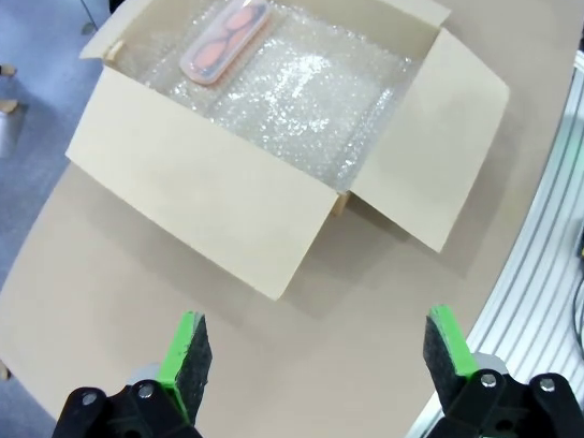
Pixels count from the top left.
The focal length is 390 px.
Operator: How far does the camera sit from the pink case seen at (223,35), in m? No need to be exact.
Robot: 0.51m
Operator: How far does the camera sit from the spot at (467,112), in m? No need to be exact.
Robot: 0.41m
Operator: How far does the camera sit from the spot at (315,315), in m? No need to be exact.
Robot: 0.46m
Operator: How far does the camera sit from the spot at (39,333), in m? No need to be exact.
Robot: 0.47m
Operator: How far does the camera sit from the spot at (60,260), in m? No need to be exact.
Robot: 0.49m
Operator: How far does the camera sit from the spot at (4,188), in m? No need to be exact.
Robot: 1.48m
